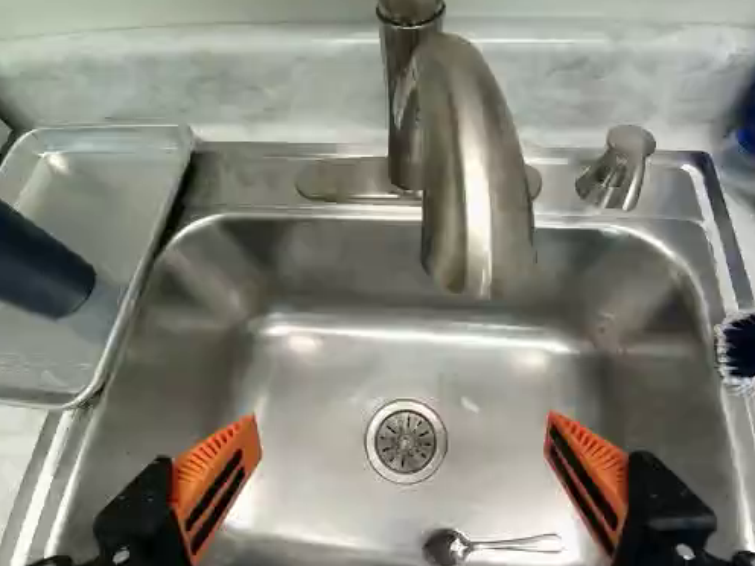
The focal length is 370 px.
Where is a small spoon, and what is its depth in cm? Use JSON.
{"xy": [516, 543], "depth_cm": 44.8}
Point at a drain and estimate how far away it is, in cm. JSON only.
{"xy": [407, 443], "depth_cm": 51.3}
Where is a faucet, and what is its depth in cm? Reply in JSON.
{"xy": [475, 174], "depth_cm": 14.5}
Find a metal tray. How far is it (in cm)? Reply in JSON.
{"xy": [66, 189], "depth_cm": 42.7}
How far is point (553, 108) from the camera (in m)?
0.38
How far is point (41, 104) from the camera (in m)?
0.42
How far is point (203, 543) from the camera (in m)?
0.13
